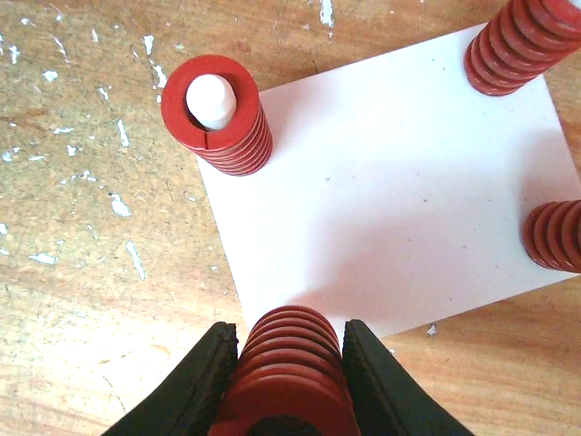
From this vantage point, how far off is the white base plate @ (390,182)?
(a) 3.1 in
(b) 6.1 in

b

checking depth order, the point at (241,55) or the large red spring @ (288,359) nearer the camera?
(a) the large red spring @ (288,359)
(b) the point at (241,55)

a

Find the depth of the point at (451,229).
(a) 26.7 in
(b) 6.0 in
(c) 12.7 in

b

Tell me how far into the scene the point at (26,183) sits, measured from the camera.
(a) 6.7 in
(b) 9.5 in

a

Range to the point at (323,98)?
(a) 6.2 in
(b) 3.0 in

a

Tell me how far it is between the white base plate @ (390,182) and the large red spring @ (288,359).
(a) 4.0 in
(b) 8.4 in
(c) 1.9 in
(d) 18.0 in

a

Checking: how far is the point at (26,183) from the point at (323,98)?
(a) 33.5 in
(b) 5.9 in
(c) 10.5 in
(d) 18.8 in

b

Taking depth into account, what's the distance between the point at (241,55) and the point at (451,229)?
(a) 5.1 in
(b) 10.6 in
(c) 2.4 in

a

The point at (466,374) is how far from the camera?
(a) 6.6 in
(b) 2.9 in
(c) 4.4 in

a

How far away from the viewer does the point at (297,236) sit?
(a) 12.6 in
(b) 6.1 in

b

